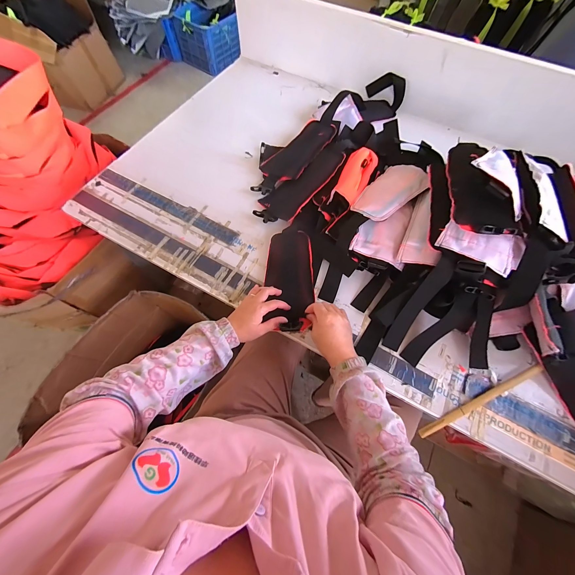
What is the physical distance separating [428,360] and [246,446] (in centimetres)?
41.2

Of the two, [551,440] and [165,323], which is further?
[165,323]

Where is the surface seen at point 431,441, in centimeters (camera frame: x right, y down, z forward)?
(62.9, 67.2, 109.0)

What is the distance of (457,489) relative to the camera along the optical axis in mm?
1090

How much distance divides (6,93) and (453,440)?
1.451 m

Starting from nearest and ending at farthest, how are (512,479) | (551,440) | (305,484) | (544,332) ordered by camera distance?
1. (305,484)
2. (544,332)
3. (551,440)
4. (512,479)

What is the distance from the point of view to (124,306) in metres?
0.867

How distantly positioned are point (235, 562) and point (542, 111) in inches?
48.34

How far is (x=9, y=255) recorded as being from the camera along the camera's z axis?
757mm

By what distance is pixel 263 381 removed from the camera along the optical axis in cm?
56.1

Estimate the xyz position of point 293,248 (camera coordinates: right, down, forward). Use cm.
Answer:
(1.4, -9.5, 60.1)

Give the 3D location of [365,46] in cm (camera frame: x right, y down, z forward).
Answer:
(25.5, -78.7, 81.5)

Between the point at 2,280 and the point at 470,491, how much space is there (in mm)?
1961

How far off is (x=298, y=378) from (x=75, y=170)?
1.216 m

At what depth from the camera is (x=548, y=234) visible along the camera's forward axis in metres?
0.449

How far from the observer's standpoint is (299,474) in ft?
0.906

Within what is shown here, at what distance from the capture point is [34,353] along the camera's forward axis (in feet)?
4.312

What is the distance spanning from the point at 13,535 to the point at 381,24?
3.972 feet

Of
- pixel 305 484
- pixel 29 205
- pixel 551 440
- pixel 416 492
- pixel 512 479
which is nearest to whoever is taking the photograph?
pixel 305 484

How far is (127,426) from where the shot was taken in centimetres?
32.6

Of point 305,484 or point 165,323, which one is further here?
point 165,323

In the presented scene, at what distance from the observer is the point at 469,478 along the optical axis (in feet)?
3.457

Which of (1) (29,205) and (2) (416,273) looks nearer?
(2) (416,273)
